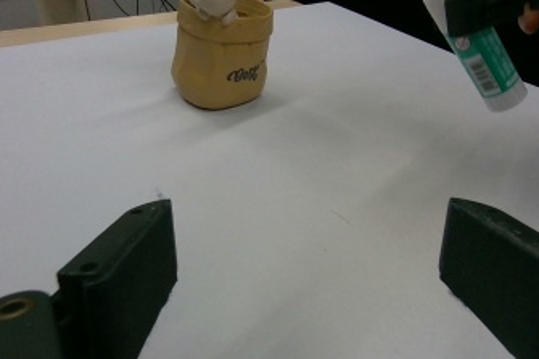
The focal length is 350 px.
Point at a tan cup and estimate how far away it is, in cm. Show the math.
Pixel: (218, 71)
Opposite edges: (175, 48), (266, 58)
Span in the image = √((266 − 175)² + (58 − 48)²) = 92 px
Real span ≈ 7.5 cm
Distance = focal length × real span ÷ span in the image = 350 × 7.5 ÷ 92 = 28.5 cm
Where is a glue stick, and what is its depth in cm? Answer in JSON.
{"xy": [478, 50], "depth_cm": 21.7}
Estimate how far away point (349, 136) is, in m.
0.308
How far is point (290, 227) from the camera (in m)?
0.218
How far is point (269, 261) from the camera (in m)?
0.196
